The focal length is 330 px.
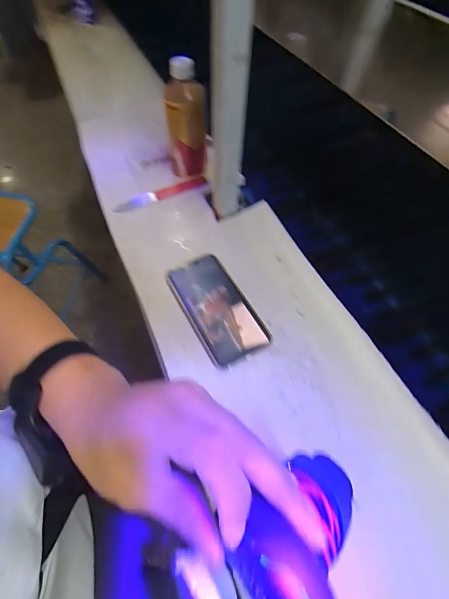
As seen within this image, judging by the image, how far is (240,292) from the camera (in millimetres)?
470

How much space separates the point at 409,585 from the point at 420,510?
0.190ft

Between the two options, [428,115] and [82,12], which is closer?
[428,115]

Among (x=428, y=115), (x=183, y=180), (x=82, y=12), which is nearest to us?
(x=183, y=180)

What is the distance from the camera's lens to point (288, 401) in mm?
404

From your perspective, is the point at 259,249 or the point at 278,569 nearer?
the point at 278,569

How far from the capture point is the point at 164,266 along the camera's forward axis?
0.492 meters

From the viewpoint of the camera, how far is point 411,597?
0.317 meters

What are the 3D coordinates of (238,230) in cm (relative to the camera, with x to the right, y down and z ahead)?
(1.9, -11.3, 52.5)

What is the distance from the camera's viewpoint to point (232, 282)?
475 mm

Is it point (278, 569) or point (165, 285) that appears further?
point (165, 285)

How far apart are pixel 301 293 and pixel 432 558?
28.8 cm

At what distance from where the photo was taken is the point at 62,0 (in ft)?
3.824

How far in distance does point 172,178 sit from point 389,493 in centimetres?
53.6

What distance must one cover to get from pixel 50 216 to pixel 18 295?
1391mm

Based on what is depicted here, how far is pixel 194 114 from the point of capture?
1.683 ft

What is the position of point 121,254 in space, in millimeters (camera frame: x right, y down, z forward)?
(-163, -73, 504)

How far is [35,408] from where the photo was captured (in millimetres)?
248

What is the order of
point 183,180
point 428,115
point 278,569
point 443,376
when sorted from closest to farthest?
1. point 278,569
2. point 443,376
3. point 183,180
4. point 428,115

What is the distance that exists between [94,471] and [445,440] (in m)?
0.351

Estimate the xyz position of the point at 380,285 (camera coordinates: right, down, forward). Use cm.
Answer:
(25.0, -2.8, 57.0)

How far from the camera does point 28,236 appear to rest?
143.3cm

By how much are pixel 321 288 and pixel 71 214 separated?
1.367m
